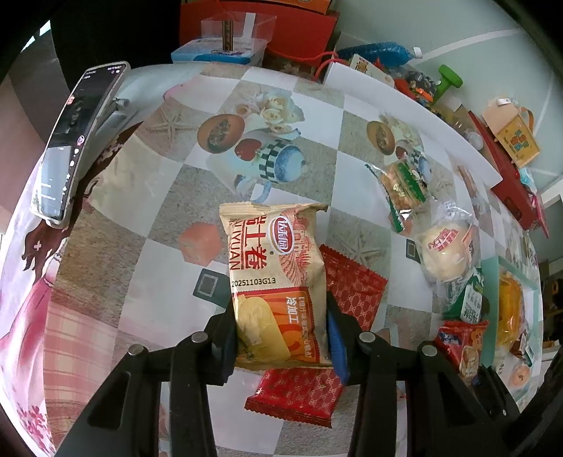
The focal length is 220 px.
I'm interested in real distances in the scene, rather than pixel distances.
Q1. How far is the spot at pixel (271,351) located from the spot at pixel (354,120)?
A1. 23.5 cm

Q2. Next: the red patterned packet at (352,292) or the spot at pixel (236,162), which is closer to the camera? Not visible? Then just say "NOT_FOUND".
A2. the red patterned packet at (352,292)

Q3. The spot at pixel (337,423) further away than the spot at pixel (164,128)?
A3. nope

